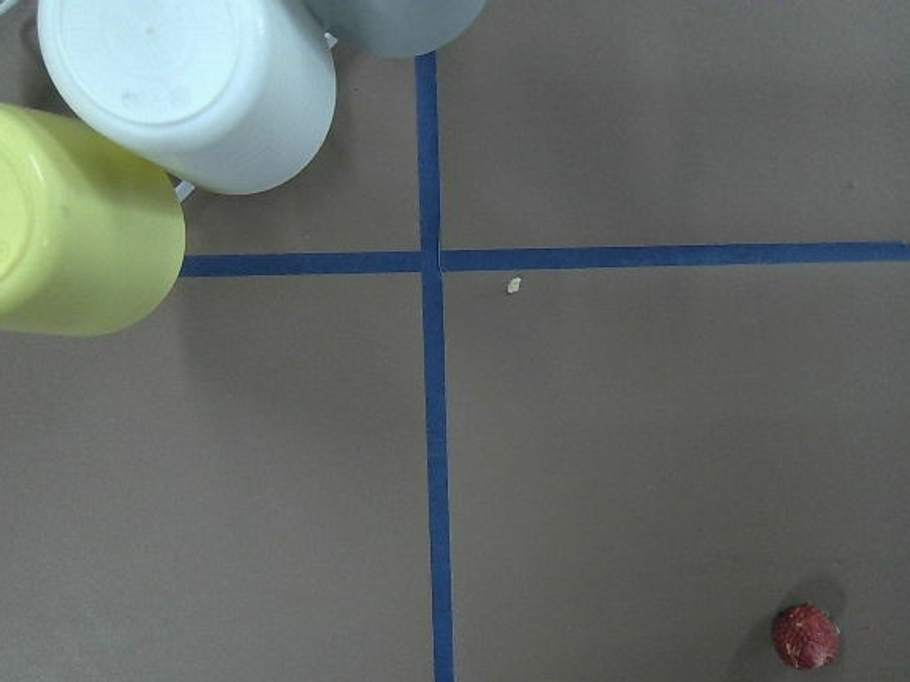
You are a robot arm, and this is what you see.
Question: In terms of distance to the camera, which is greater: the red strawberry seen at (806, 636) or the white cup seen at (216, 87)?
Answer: The red strawberry sits farther back.

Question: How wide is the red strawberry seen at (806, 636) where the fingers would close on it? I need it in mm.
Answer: I'd estimate 31 millimetres.

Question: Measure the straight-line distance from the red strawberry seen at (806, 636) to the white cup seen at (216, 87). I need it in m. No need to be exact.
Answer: roughly 0.34 metres

